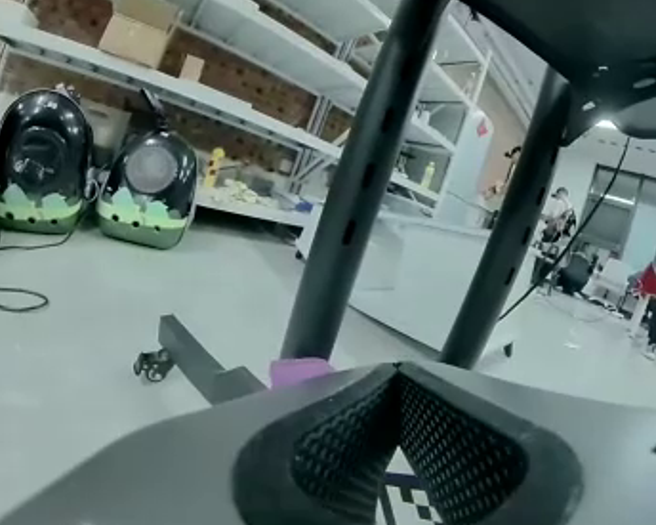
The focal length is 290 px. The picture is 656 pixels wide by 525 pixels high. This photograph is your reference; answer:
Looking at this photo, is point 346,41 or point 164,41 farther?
point 346,41

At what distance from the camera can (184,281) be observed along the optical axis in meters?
0.870

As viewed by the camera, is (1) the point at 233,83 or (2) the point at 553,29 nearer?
(2) the point at 553,29

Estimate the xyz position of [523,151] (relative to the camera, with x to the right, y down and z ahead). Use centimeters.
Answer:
(22.7, -12.9, 27.2)

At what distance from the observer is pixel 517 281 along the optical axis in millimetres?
842

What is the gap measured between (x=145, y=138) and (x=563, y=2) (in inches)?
45.83

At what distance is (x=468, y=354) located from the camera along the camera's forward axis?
326 millimetres

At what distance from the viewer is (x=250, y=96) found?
177.3 centimetres

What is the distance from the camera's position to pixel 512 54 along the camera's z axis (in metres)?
2.476

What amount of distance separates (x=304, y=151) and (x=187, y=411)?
1917 millimetres

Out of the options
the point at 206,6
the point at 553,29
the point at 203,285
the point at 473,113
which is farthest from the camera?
the point at 473,113

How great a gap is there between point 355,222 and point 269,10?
6.979ft

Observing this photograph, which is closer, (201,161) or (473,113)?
(201,161)

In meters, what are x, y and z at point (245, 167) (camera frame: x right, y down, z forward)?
(-0.593, -0.649, 1.955)

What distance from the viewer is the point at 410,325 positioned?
85.2 centimetres

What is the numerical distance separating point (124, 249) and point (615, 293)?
19.394ft

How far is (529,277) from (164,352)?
44.29 inches

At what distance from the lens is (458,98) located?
6.513 ft

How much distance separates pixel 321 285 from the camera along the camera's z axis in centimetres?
25.8

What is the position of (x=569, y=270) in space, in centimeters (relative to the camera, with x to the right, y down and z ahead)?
(391.5, 23.0, 372.6)

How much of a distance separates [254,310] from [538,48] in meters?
0.859

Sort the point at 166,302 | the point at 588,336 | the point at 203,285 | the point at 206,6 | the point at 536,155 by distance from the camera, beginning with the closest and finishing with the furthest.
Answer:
the point at 536,155 < the point at 166,302 < the point at 203,285 < the point at 206,6 < the point at 588,336

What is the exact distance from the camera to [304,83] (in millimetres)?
1829
